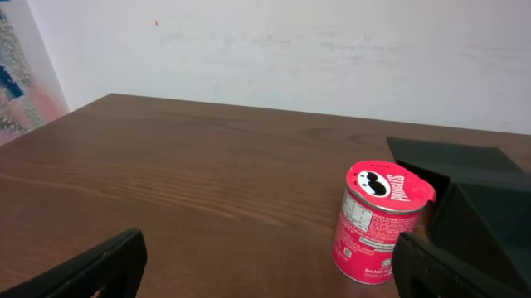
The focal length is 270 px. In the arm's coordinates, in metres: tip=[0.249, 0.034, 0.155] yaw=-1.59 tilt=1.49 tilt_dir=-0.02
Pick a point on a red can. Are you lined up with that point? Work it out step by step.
Red can: at (377, 223)
Where the gripper would land if lowered straight down: below the image
Gap right in the image ≈ 0.095 m
Gap up in the image ≈ 0.097 m
Image right, in the arm's axes = (cos(yaw), sin(yaw)) = (cos(-1.59), sin(-1.59)) = (-0.019, -1.000)
Image up, in the arm's axes = (-sin(yaw), cos(yaw)) = (1.000, -0.019)
Move = gap right × image right + gap up × image up = 0.095 × (-0.019, -1.000) + 0.097 × (1.000, -0.019) = (0.095, -0.097) m
New position = tip + move = (0.249, 0.034) + (0.095, -0.097) = (0.344, -0.063) m
Distance to move = √(0.095² + (-0.097)²) = 0.136 m
Lined up (within 0.02 m)? 0.136 ≥ 0.02, so no
